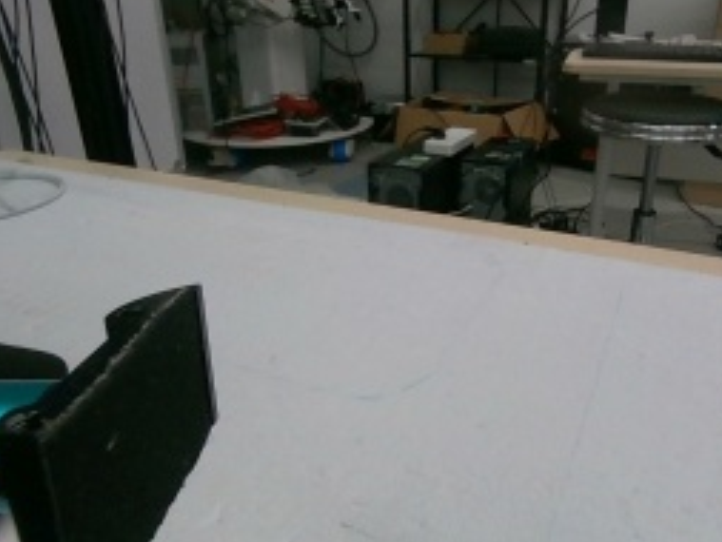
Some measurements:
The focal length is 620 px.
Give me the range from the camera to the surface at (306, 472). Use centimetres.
approximately 23.5 centimetres
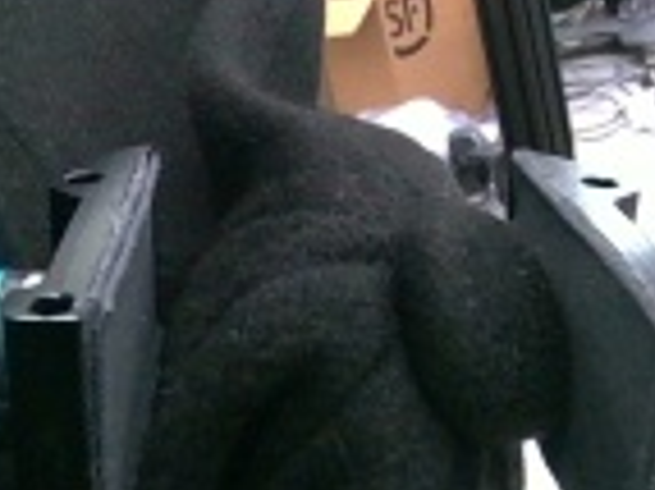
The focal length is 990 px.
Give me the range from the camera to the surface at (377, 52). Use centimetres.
approximately 301.1 centimetres
